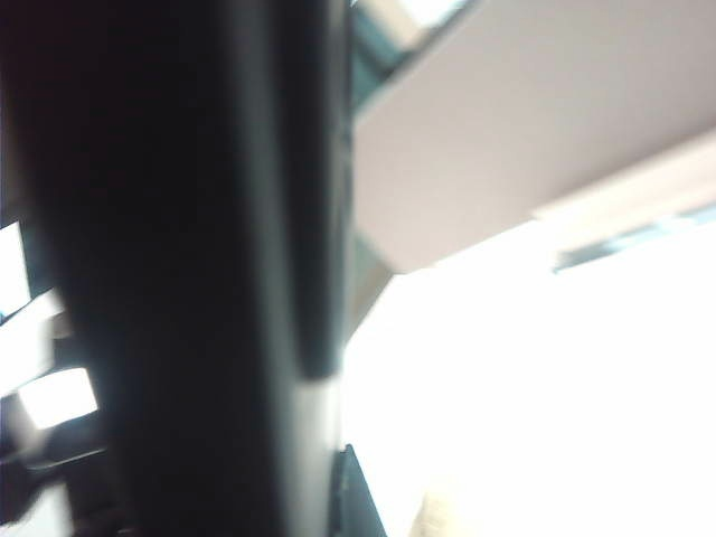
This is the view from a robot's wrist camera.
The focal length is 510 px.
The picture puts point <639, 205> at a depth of 26.1 inches.
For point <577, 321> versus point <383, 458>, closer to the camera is point <577, 321>.
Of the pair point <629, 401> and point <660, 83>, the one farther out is point <660, 83>.
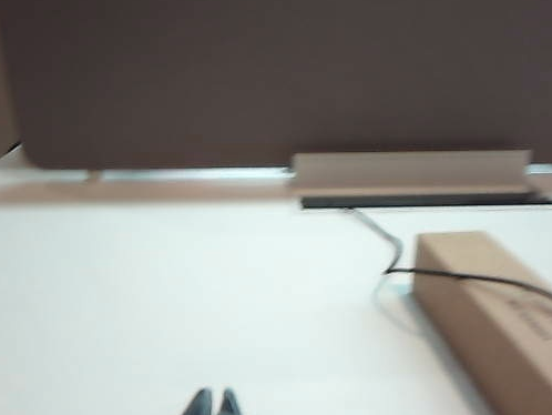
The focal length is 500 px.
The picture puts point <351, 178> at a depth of 31.5 inches.
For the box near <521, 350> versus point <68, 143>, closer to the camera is the box near <521, 350>.
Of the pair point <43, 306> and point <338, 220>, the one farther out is point <338, 220>.
